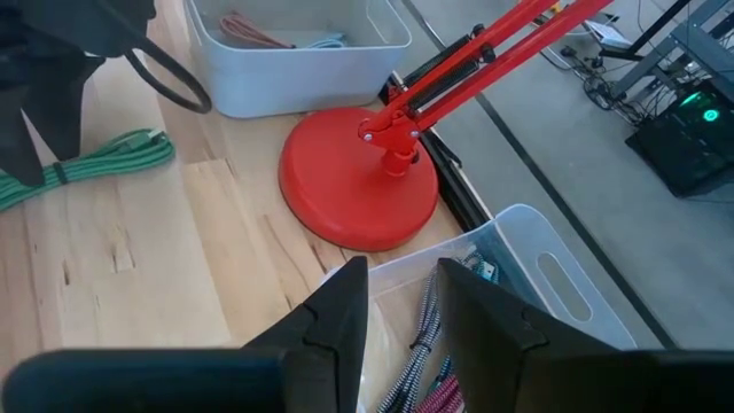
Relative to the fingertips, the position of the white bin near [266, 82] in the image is higher.
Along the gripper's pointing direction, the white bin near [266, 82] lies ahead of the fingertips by 24 cm.
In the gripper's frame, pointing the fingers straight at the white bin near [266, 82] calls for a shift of 10 cm to the left and 4 cm up.
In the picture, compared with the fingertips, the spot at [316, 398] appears lower.
